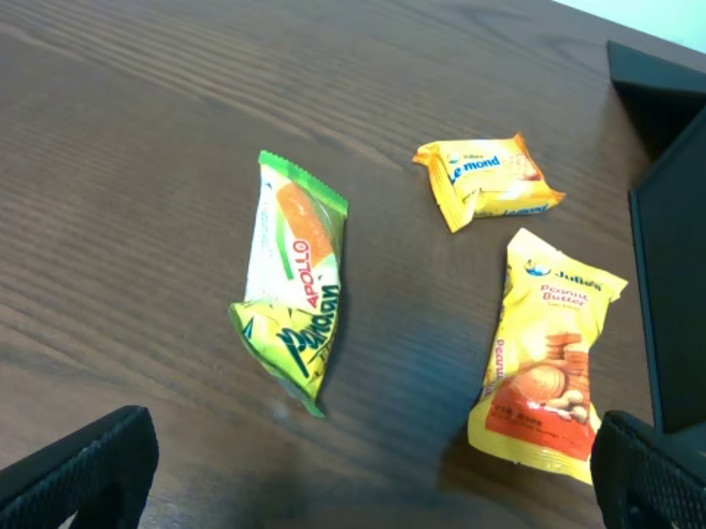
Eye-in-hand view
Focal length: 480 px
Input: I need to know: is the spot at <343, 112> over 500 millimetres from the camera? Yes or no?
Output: No
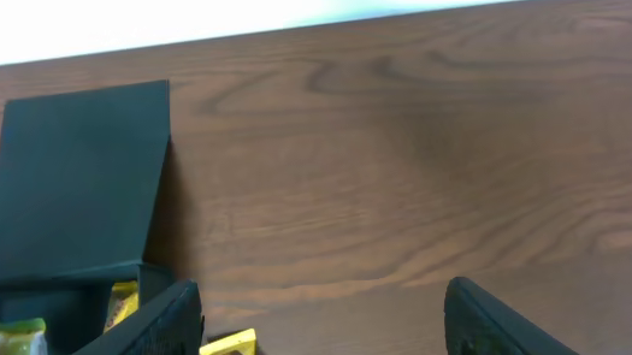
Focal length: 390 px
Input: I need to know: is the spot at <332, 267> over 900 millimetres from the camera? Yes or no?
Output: No
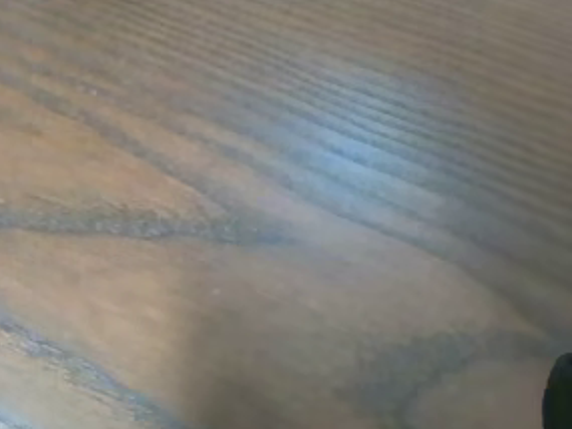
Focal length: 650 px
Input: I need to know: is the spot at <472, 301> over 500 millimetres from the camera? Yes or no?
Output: No
